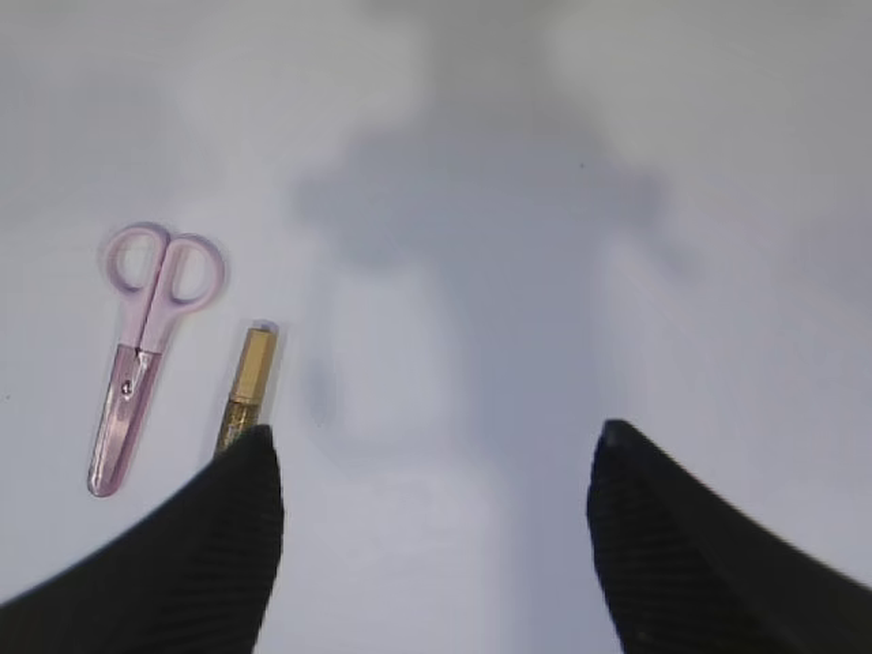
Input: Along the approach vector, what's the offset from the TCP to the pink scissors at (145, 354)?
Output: 16.8 cm.
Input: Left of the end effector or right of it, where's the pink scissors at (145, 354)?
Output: Left.
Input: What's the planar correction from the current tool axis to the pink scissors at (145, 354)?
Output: 12.6 cm left, then 7.3 cm down.
